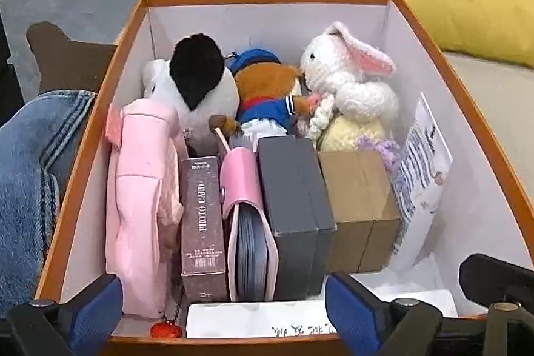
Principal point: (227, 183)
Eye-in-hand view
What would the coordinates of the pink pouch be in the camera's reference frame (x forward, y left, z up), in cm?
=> 23.1, 4.3, -0.8
